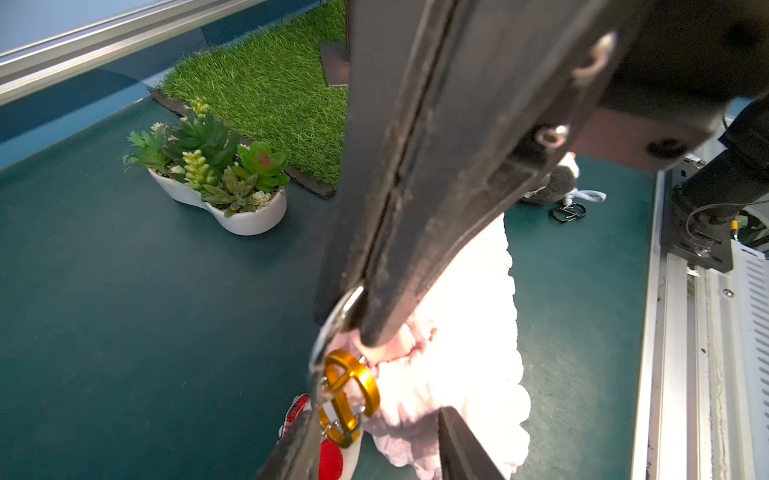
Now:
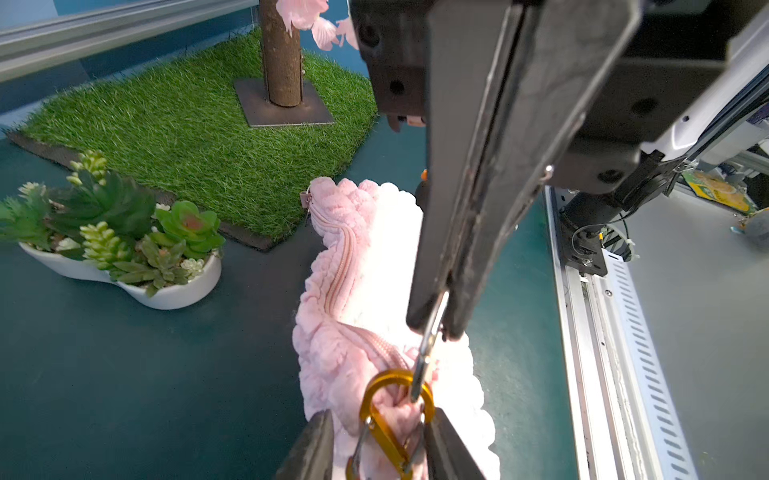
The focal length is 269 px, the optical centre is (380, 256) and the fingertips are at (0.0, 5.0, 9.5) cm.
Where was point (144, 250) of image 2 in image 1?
[226, 177]
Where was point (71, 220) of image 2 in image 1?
[179, 149]
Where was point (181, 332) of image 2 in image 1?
[249, 255]
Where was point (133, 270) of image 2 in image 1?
[217, 194]
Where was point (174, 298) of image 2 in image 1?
[246, 224]
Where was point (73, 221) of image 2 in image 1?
[180, 150]
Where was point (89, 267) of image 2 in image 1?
[189, 191]
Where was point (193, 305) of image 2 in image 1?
[261, 235]
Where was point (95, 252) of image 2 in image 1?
[192, 174]
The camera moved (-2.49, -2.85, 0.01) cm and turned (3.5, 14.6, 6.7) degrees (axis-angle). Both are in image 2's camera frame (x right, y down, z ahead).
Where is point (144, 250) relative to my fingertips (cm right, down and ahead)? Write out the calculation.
In image 1: (226, 177)
Lens distortion: small, but non-square pixels can throw off triangulation
Depth ≈ 20.2 cm
Right of the camera = (x − centre x) × depth ÷ focal length = (144 − 380) × 20.2 ÷ 269 = -17.7 cm
Down from the camera = (y − centre y) × depth ÷ focal length = (250 − 256) × 20.2 ÷ 269 = -0.5 cm
Offset = (right, down, depth) − fingertips = (-17.7, -0.5, 20.2) − (0.0, 5.0, 9.5) = (-17.7, -5.5, 10.7) cm
Between the fingers? no
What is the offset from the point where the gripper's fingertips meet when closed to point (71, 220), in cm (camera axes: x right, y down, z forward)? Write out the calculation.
In image 1: (179, 149)
Lens distortion: small, but non-square pixels can throw off triangulation
Depth ≈ 19.3 cm
Right of the camera = (x − centre x) × depth ÷ focal length = (71 − 380) × 19.3 ÷ 269 = -22.2 cm
Down from the camera = (y − centre y) × depth ÷ focal length = (220 − 256) × 19.3 ÷ 269 = -2.6 cm
Offset = (right, down, depth) − fingertips = (-22.2, -2.6, 19.3) − (0.0, 5.0, 9.5) = (-22.2, -7.6, 9.8) cm
Between the fingers? no
